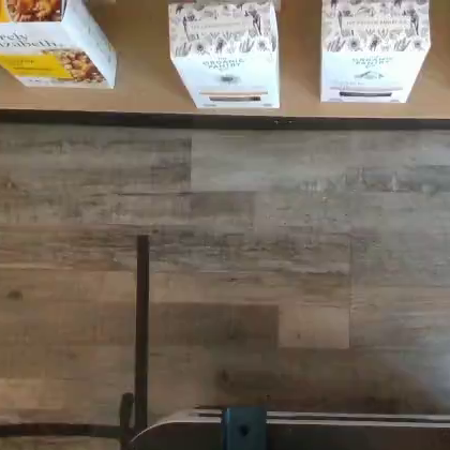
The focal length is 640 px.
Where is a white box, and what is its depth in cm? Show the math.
Position in the image: (224, 43)
Edge pixels: (171, 56), (278, 54)
Span in pixels = √((278 − 171)² + (56 − 54)²) = 107 px
Real span ≈ 12.4 cm
Depth = focal length × real span / span in pixels = 640 × 12.4 / 107 = 74.2 cm
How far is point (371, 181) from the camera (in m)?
0.975
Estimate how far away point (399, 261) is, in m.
0.959
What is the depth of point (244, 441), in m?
0.552
